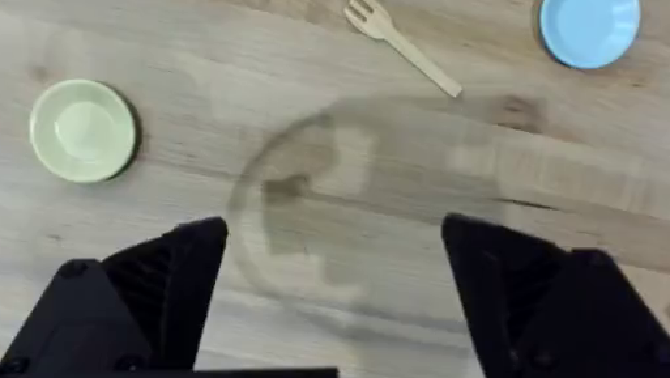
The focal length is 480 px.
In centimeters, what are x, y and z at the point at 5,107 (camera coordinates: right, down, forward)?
(-25.9, -6.4, 37.4)

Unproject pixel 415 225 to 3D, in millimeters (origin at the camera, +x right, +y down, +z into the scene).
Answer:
(68, 31, 402)

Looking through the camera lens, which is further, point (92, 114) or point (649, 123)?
point (649, 123)

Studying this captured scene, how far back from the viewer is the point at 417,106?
0.391 m

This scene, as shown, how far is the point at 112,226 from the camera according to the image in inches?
15.30

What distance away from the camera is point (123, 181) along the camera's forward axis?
38.5 centimetres

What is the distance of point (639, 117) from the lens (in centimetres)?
40.3

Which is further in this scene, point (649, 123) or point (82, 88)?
point (649, 123)

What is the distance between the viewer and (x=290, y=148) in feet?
1.277

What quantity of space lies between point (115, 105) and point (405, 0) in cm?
24.2

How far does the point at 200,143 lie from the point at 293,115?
0.256 feet

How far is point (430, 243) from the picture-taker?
0.405 m

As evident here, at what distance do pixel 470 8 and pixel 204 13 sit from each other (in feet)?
0.693

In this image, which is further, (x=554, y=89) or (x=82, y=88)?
(x=554, y=89)

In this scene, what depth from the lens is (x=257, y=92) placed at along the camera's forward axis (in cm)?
38.3

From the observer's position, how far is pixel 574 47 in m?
0.388

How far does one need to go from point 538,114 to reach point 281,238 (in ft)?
0.777

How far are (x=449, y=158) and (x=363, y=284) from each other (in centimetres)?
12.8

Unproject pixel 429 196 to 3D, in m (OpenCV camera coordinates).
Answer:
(0.078, 0.007, 0.400)

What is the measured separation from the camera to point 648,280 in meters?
0.420

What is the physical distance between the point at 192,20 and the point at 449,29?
0.204m
